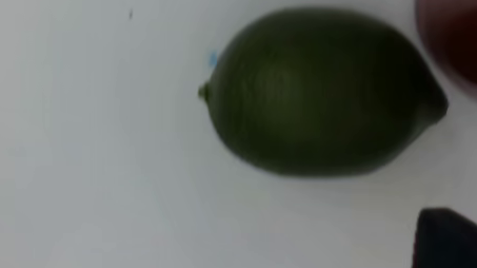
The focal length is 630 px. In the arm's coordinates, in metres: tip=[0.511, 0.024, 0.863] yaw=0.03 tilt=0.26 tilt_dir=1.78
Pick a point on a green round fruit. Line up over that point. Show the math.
Green round fruit: at (316, 92)
Where the gripper would land: (174, 113)
Offset right in the picture ~ 0.042 m
Offset up in the picture ~ 0.020 m
Picture right, in the arm's axes = (cos(yaw), sin(yaw)) = (cos(0.03), sin(0.03)) = (1.000, 0.030)
Picture up, in the arm's axes = (-sin(yaw), cos(yaw)) = (-0.030, 1.000)
Move = offset right * picture right + offset up * picture up = 0.042 * (1.000, 0.030) + 0.020 * (-0.030, 1.000) = (0.041, 0.021) m
Goal = tip + move = (0.511, 0.024) + (0.041, 0.021) = (0.552, 0.045) m
Distance to move = sqrt(0.041**2 + 0.021**2) = 0.046 m
Lined up before moving (within 0.02 m)? 0.046 >= 0.02, so no
